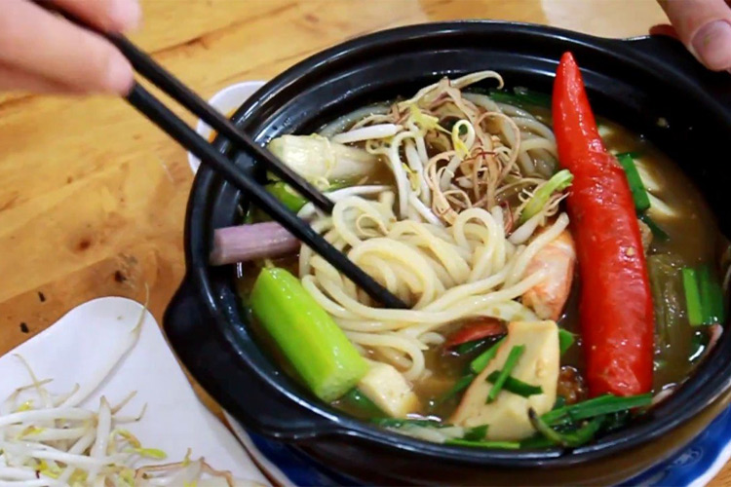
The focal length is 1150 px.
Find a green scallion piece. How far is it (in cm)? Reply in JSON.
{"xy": [595, 408], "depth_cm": 38.2}
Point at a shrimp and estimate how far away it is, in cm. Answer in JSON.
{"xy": [555, 280], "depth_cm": 42.1}
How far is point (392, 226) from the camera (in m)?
0.449
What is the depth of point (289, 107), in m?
0.468
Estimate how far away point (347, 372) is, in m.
0.400
